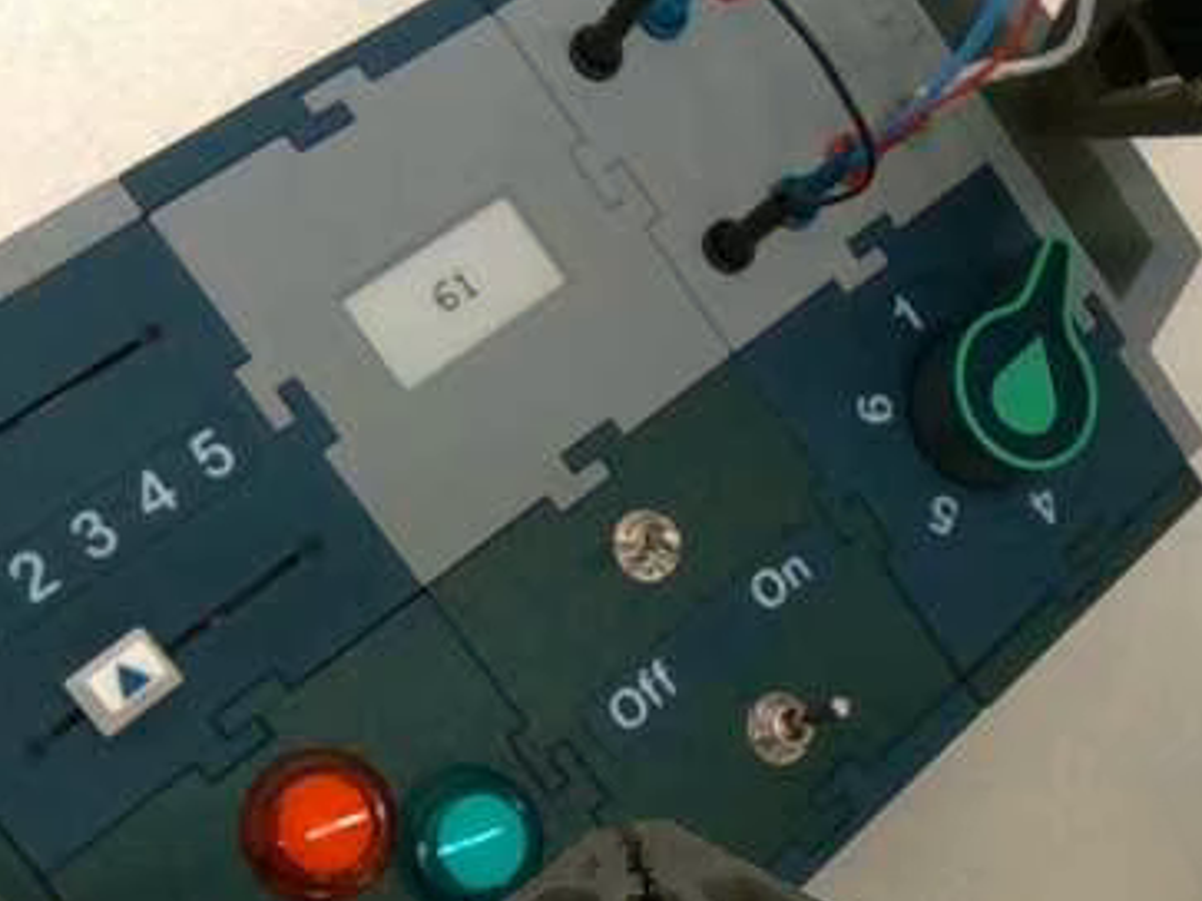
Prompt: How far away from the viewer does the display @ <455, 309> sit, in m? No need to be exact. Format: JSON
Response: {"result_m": 0.33}

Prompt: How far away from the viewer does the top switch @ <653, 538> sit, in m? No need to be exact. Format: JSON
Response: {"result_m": 0.34}

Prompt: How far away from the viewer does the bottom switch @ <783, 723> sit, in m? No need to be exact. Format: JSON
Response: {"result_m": 0.34}

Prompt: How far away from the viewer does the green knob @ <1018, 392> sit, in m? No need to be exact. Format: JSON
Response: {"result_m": 0.35}

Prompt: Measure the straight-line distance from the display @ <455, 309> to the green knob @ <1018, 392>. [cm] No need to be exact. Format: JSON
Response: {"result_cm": 14}

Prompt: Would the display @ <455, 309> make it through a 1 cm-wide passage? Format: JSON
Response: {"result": false}

